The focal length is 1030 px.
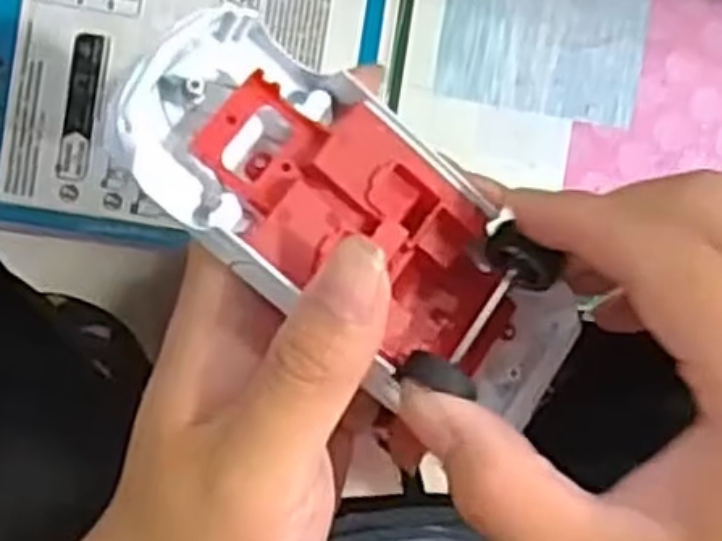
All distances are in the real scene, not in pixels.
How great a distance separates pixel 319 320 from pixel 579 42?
173mm

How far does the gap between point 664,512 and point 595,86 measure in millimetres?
176

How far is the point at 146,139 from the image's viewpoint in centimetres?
24.9

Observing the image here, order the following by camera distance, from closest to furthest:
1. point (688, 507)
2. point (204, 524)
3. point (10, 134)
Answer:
point (688, 507), point (204, 524), point (10, 134)

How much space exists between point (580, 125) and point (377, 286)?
15.4 centimetres

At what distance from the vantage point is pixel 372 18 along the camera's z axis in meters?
0.35

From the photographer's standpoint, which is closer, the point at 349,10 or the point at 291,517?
the point at 291,517

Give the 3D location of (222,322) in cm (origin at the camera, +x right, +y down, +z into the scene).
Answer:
(-3.4, 1.3, 25.2)

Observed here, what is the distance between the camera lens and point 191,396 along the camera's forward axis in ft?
0.81

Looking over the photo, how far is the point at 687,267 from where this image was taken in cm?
21.7

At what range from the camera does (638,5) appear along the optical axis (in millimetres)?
352

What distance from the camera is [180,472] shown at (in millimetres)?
239

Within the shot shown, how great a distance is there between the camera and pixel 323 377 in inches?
9.01

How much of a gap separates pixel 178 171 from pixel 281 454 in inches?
2.87

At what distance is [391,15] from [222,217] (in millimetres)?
132

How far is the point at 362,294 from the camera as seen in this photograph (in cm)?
22.9

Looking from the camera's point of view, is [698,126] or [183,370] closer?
[183,370]

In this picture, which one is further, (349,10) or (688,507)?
(349,10)

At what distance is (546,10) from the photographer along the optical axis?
0.35 metres

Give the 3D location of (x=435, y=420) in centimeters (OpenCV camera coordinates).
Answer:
(1.7, 3.5, 23.7)

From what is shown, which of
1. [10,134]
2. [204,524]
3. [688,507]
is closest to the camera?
[688,507]

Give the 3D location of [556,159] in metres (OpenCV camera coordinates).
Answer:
(0.067, -0.038, 0.354)
